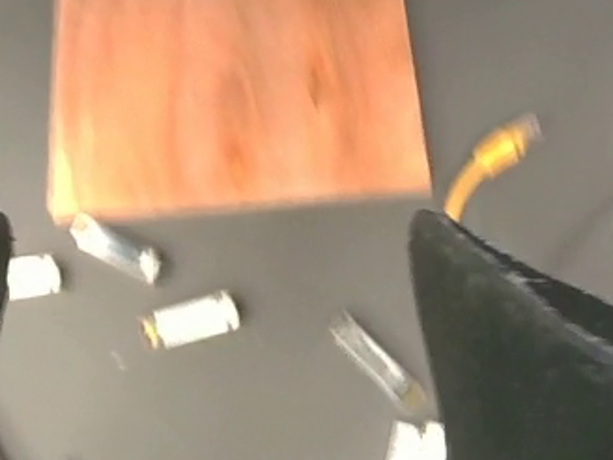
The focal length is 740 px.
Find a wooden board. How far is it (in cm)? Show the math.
Location: (230, 79)
Opposite edges: (54, 67), (405, 31)
Size in the image = √((405 - 54)² + (67 - 31)²) = 353 px
True size ≈ 22.0 cm
Distance = focal length × true size / size in the image = 740 × 22.0 / 353 = 46.1 cm
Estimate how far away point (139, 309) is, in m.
0.419
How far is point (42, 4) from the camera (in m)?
0.494
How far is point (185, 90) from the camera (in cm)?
44.8
